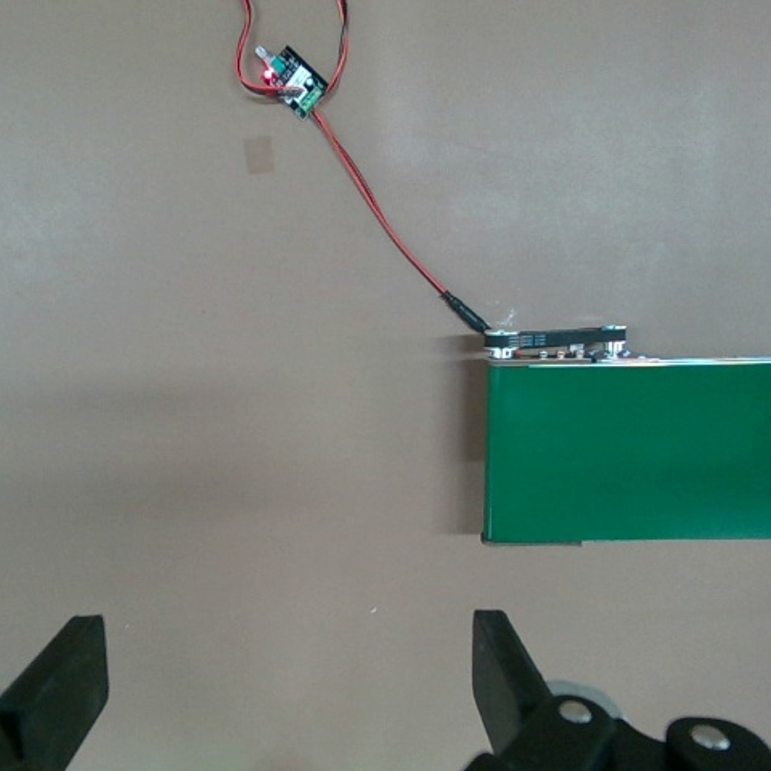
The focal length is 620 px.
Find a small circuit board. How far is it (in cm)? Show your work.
Position in the image: (286, 68)
Edge pixels: (262, 49), (316, 103)
Size in pixels = √((316 − 262)² + (103 − 49)²) = 76 px
Actual size ≈ 6.4 cm
Distance from the camera = focal length × actual size / size in pixels = 620 × 6.4 / 76 = 52.2 cm
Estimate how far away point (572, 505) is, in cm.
51.0
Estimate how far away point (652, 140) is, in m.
0.52
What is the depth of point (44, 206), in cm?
54.9
